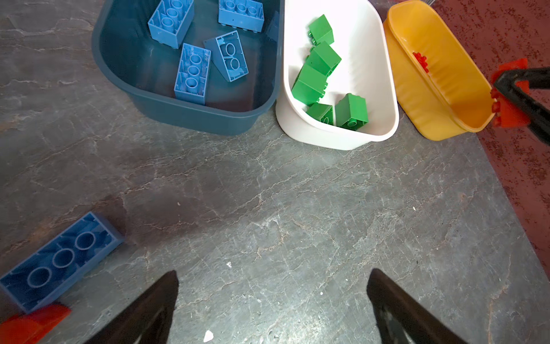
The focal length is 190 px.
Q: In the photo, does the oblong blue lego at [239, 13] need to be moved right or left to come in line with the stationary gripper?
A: Right.
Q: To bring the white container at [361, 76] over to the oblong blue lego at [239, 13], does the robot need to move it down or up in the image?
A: Up.
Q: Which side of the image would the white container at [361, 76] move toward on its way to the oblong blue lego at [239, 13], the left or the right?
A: Left.
